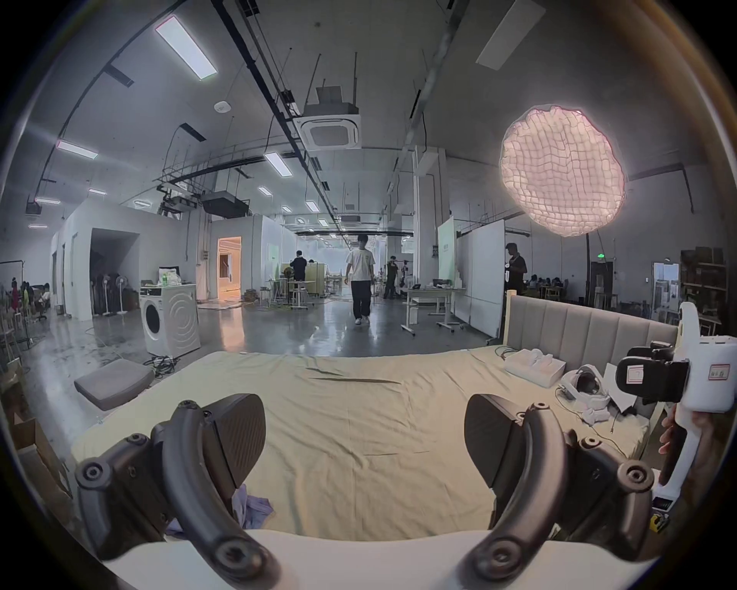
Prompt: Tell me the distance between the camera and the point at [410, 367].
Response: Around 1.07 m.

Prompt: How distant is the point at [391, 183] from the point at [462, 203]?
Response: Around 2.60 m, point to point.

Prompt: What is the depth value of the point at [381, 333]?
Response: Somewhere near 3.52 m.

